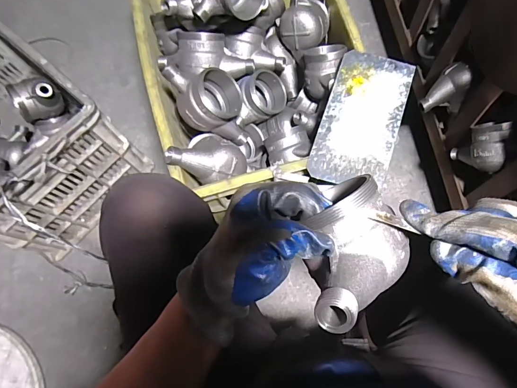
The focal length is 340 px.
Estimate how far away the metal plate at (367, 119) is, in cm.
54.8
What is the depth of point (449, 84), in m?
0.619
